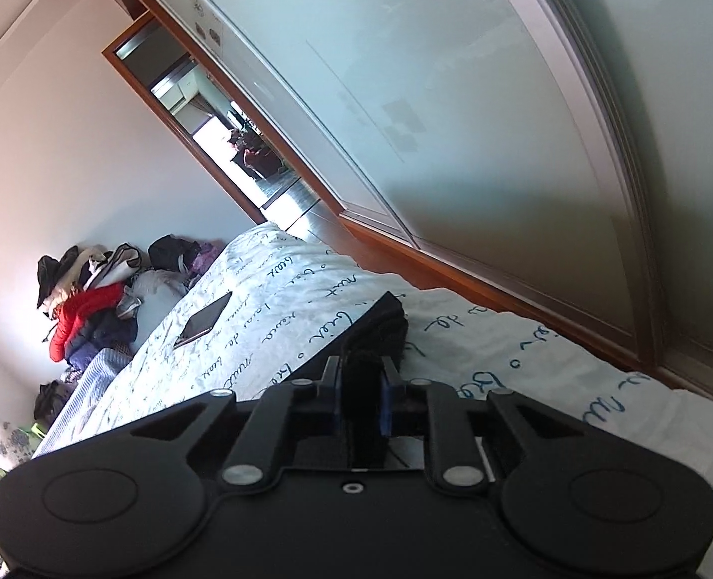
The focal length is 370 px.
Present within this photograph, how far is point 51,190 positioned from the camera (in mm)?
1996

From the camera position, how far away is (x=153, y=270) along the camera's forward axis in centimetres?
221.2

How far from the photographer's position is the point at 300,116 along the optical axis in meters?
1.013

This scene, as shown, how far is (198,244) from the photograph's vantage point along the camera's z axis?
2441 millimetres

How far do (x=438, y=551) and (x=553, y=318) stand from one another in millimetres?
694

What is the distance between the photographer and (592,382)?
0.457 ft

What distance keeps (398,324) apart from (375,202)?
3.005 feet

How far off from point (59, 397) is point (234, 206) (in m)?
2.255

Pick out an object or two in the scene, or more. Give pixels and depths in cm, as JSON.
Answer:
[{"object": "pants", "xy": [377, 328], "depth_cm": 23.4}]

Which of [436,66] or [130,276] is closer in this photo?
[436,66]

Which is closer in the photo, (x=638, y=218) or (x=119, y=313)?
(x=638, y=218)

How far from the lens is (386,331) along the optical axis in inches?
9.11

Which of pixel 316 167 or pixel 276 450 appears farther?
pixel 316 167

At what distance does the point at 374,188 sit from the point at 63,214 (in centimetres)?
248.5

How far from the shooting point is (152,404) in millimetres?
476

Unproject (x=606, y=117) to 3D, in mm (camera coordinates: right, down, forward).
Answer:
(220, -150, 247)

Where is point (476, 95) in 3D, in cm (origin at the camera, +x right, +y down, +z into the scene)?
(13.8, -22.2, 37.0)

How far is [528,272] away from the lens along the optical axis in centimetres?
62.3
